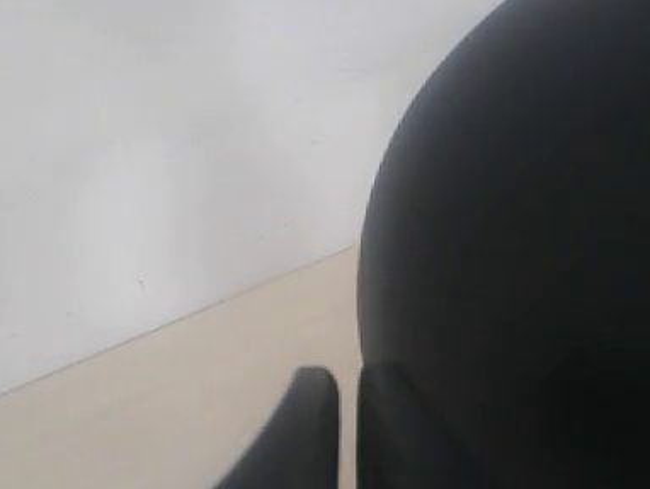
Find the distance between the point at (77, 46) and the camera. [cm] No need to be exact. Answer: Around 50cm.
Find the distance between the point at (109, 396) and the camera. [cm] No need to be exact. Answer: Around 60cm.
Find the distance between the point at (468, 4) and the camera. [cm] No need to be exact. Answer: Around 59cm.
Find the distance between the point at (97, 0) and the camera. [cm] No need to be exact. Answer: Around 49cm.
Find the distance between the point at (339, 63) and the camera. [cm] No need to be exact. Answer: Around 58cm.
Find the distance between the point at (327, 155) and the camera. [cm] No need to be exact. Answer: Around 62cm.
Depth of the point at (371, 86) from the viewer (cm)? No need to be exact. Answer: Around 60cm.
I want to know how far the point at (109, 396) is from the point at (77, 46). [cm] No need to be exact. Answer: Around 25cm.
